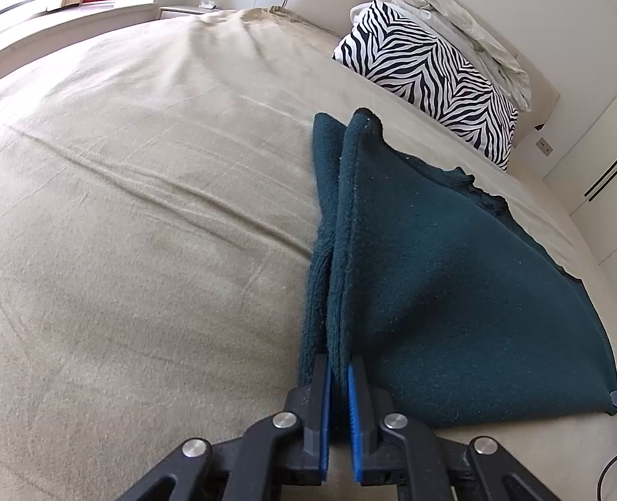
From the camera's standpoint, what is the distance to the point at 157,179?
14.3cm

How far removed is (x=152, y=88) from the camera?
208mm

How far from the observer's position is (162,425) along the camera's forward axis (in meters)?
0.076

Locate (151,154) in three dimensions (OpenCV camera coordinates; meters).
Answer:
(-0.095, -0.060, 0.154)

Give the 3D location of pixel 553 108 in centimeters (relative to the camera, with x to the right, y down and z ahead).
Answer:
(187.0, -122.7, 153.5)

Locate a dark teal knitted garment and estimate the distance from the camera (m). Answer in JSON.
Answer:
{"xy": [431, 262], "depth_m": 0.174}

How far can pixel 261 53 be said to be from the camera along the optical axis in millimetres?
411

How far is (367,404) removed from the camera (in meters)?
0.080

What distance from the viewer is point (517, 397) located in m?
0.140

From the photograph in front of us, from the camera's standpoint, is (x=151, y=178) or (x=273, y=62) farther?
(x=273, y=62)

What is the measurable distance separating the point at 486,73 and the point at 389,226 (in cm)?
103.1

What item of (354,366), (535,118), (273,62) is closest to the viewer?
(354,366)

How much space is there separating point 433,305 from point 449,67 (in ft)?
2.780

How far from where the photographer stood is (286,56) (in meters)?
0.468

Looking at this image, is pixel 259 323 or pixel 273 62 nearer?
pixel 259 323

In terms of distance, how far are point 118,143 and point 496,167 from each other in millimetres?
844

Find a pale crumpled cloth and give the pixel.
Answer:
(460, 31)

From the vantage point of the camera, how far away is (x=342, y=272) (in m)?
0.139

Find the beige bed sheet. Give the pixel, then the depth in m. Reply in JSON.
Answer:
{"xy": [119, 204], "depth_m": 0.124}

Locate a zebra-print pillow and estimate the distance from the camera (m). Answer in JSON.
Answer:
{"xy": [426, 79], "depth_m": 0.677}
